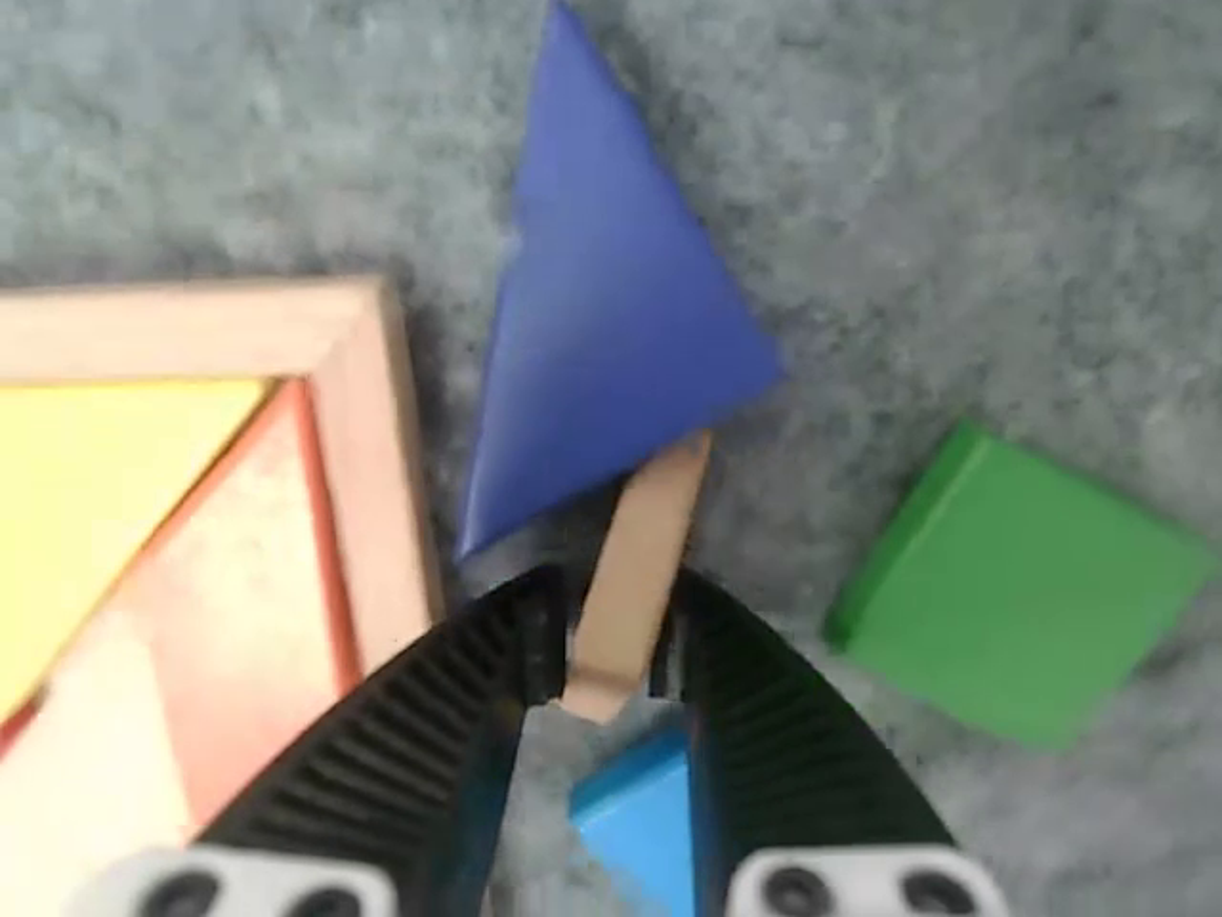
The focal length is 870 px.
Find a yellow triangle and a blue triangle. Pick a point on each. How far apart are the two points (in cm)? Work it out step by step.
Yellow triangle: at (100, 459), depth ≈ 11.0 cm
Blue triangle: at (625, 348), depth ≈ 10.1 cm
Difference in the image plane ≈ 6.7 cm
Depth difference = 11.0 - 10.1 = 0.9 cm
Distance = √(difference in the image plane² + depth difference²) = √(6.7² + 0.9²) = 6.8 cm
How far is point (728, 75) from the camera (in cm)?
10.0
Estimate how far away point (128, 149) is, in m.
0.107
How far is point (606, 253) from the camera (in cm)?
9.7
